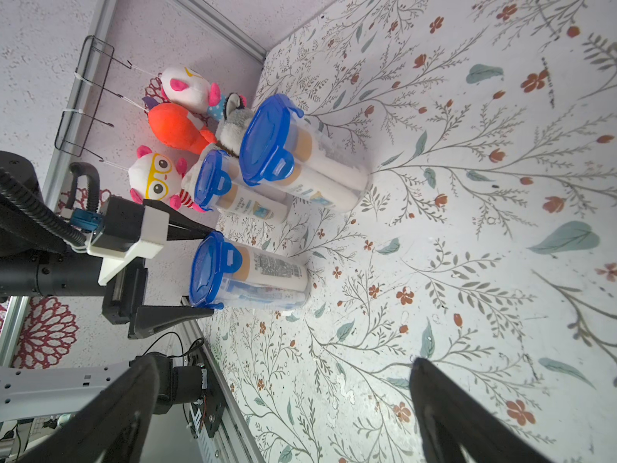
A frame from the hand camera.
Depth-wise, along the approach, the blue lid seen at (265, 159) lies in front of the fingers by 19 cm.
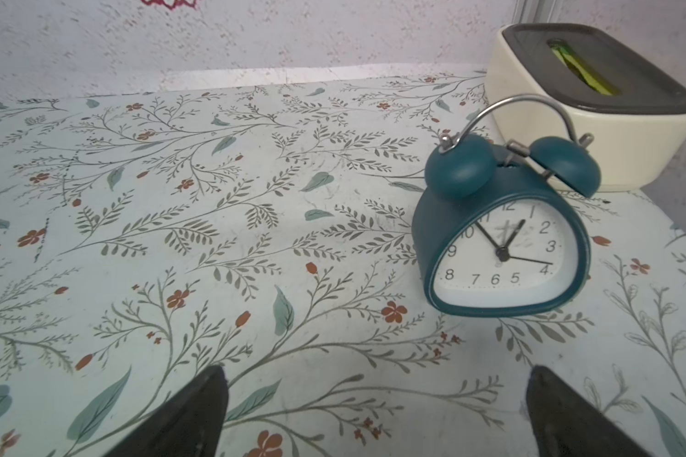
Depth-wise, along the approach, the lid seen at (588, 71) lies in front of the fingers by 24 cm.
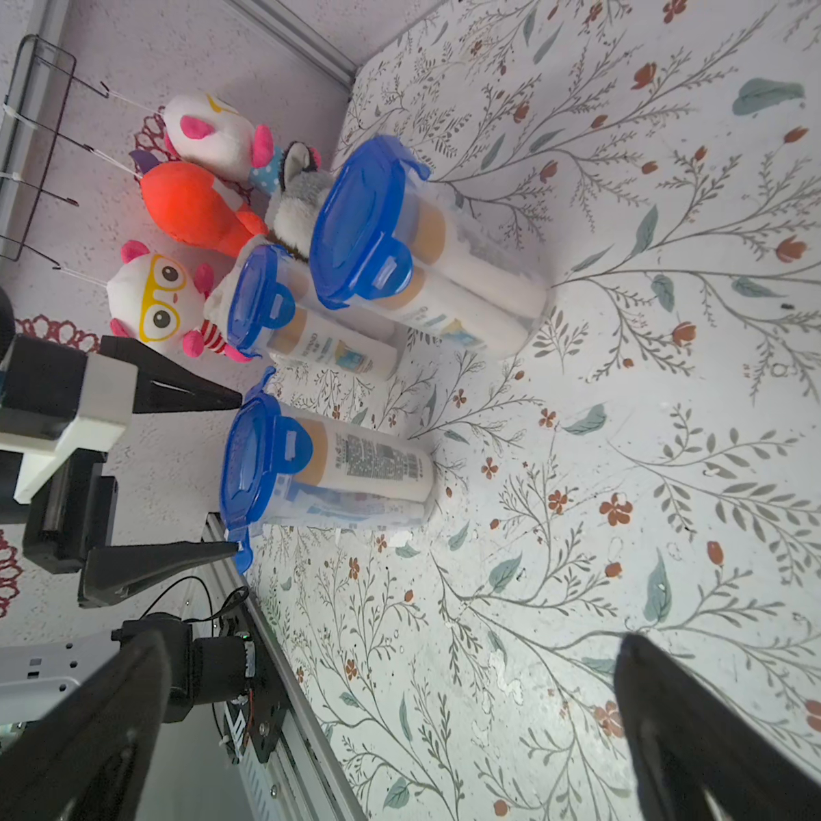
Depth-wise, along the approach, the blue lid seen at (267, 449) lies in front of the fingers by 18 cm.
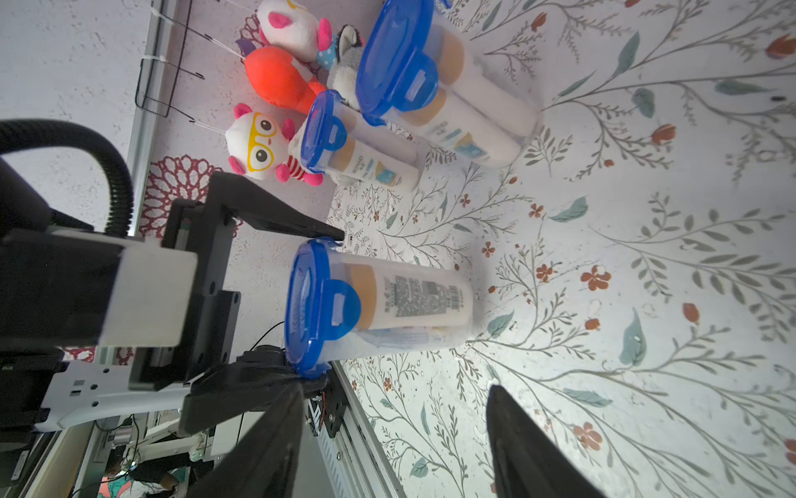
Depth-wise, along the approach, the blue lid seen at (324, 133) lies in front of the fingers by 25 cm.
